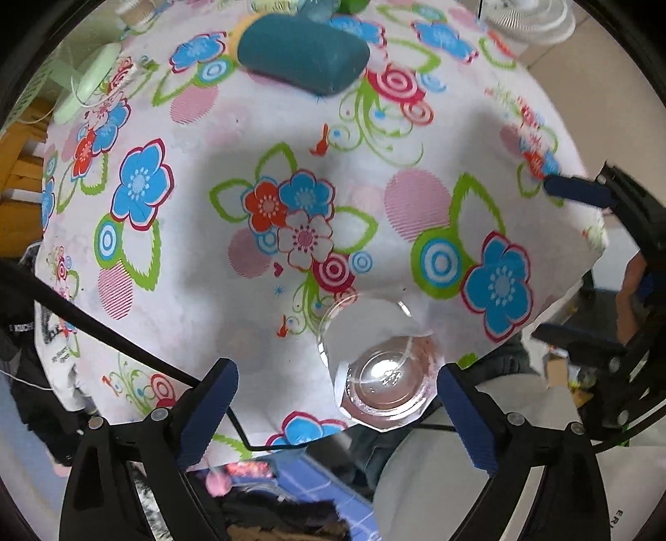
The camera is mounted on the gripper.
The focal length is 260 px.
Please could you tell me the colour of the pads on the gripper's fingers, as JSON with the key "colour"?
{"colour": "dark blue"}
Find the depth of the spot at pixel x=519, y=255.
7.6 in
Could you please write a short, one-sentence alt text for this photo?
A gripper reaches towards a clear container on a round table with a floral covering.
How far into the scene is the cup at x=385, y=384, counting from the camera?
4.8 in
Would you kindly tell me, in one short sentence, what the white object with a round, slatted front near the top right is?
It looks like a small fan.
